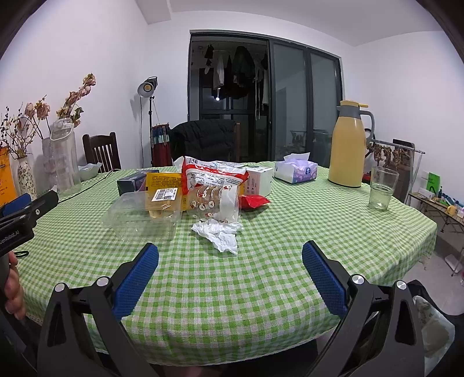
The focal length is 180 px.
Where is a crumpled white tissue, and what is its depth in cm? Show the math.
Pixel: (219, 232)
Opposite edges: (195, 232), (236, 238)
Size in pixels = sqrt((236 - 195)^2 + (238 - 232)^2) = 41 px
Actual size ≈ 6.7 cm
Depth = focal length * actual size / size in pixels = 180 * 6.7 / 41 = 29.4 cm
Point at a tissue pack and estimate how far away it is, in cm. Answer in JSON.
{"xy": [296, 171], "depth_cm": 55.1}
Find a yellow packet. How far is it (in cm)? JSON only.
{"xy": [162, 181], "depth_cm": 32.8}
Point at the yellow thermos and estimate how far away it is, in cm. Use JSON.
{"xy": [348, 145], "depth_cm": 50.5}
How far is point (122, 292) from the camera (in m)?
0.062
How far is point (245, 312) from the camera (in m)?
0.152
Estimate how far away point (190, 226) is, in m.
0.319
